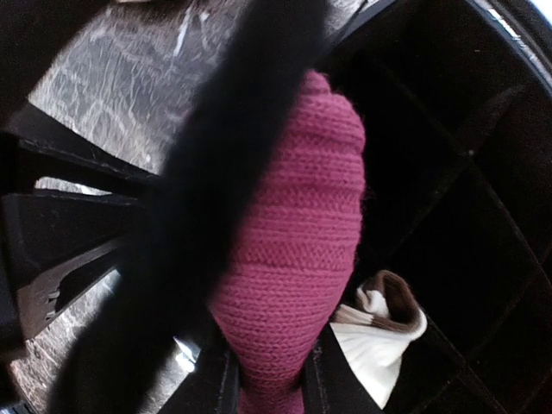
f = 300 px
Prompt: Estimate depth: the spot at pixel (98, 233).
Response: 2.7 inches

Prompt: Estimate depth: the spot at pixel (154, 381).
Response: 7.2 inches

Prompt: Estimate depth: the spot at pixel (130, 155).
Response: 7.6 inches

